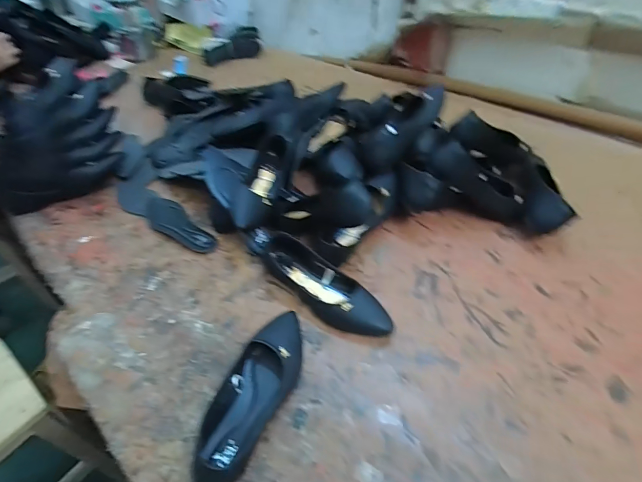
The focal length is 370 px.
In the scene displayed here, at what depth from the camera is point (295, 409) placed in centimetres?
48.8

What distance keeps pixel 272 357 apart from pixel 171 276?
25.0cm

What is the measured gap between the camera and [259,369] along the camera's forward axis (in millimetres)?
516

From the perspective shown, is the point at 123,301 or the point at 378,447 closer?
the point at 378,447

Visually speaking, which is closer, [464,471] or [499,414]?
[464,471]

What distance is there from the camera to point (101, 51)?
5.631 ft

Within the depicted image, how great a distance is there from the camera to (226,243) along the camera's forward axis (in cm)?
70.2

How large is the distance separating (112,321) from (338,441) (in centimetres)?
39.9

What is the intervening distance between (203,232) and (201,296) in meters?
0.161

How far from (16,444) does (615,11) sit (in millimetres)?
1527

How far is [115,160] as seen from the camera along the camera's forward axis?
874mm

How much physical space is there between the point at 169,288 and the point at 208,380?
18.6cm

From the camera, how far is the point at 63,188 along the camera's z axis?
81.4 cm

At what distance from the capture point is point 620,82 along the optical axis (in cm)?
96.5

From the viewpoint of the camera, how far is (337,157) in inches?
26.54

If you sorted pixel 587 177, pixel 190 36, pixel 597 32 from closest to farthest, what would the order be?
1. pixel 587 177
2. pixel 597 32
3. pixel 190 36

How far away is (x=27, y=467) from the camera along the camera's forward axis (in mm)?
1002

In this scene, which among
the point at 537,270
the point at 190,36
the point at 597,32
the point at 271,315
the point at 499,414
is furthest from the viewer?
the point at 190,36

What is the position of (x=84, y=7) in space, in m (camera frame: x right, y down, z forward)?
(-1.428, -1.402, 2.079)

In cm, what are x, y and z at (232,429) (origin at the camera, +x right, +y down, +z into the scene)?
(-11.2, 23.5, 44.9)

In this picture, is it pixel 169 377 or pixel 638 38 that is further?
pixel 638 38

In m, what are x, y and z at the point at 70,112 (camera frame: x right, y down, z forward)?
(-0.580, -0.297, 0.796)

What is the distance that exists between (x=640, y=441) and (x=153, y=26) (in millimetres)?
2027
